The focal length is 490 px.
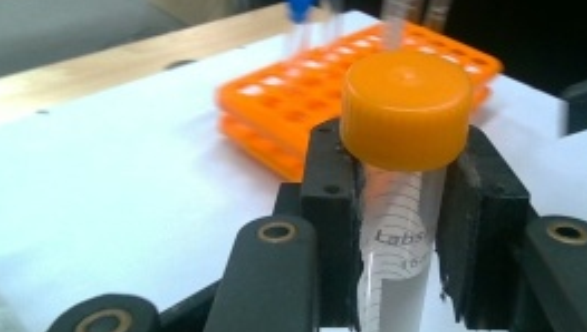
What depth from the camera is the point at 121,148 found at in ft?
1.184

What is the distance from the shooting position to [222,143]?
374 mm

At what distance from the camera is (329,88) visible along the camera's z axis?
0.359 meters

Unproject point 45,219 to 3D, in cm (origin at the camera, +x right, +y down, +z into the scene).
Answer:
(-14.5, 3.1, 30.1)

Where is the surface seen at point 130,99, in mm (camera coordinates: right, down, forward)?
(-132, -55, 411)

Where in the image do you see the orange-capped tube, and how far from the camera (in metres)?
(402, 219), 0.090 metres

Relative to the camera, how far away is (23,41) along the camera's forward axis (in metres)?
1.885

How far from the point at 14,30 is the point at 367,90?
7.261 ft

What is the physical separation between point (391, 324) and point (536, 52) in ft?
3.564

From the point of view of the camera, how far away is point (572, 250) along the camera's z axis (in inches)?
2.52

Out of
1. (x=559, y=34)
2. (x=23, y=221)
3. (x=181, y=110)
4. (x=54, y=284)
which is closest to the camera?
(x=54, y=284)

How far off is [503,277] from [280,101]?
0.901 ft

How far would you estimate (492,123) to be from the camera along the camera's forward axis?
0.431m

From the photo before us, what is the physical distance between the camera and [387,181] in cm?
8.7

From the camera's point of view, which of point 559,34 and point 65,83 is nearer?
point 65,83

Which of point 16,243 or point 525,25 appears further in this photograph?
point 525,25

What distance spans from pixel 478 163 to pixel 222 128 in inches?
11.31

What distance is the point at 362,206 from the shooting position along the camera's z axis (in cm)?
9.1
